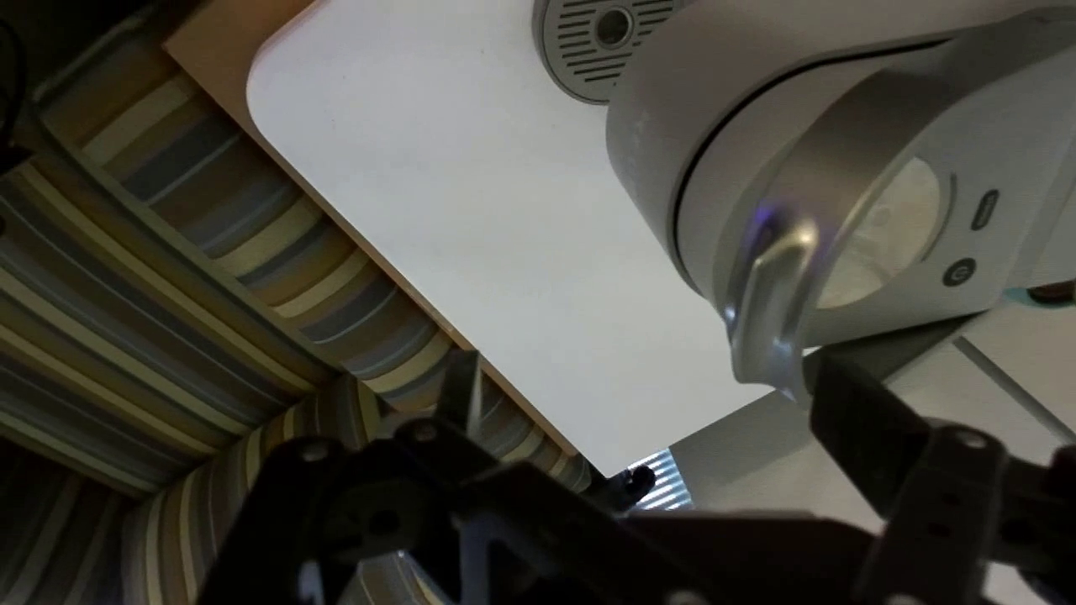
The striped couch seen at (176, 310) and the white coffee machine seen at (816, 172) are 0.877 m apart.
